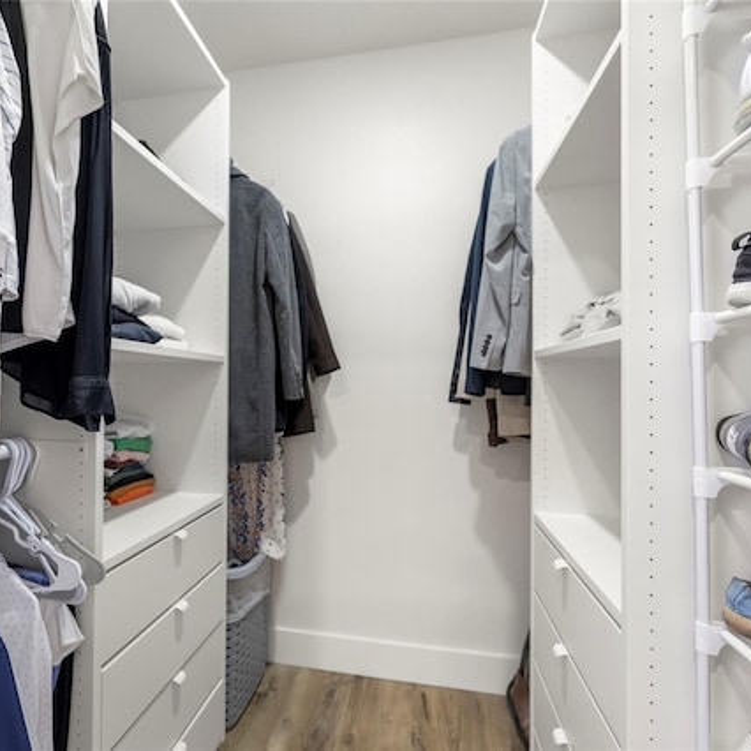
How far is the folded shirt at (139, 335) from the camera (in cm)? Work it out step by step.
Endpoints: (111, 329), (161, 337)
Real span ≈ 11.5 cm
Apparent span = √((161 − 111)² + (337 − 329)²) = 51 px
Focal length ≈ 480 px
Distance from the camera = focal length × real span ÷ apparent span = 480 × 11.5 ÷ 51 = 108.2 cm
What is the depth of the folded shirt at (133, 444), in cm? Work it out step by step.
Endpoints: (108, 441), (153, 441)
Real span ≈ 12.6 cm
Apparent span = 153 − 108 = 45 px
Distance from the camera = focal length × real span ÷ apparent span = 480 × 12.6 ÷ 45 = 134.4 cm
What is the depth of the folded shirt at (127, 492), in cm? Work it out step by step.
Endpoints: (106, 500), (155, 483)
Real span ≈ 13.8 cm
Apparent span = √((155 − 106)² + (500 − 483)²) = 52 px
Distance from the camera = focal length × real span ÷ apparent span = 480 × 13.8 ÷ 52 = 127.4 cm
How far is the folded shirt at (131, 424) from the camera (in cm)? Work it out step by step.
Endpoints: (105, 429), (153, 427)
Real span ≈ 13.5 cm
Apparent span = √((153 − 105)² + (429 − 427)²) = 48 px
Distance from the camera = focal length × real span ÷ apparent span = 480 × 13.5 ÷ 48 = 135.0 cm
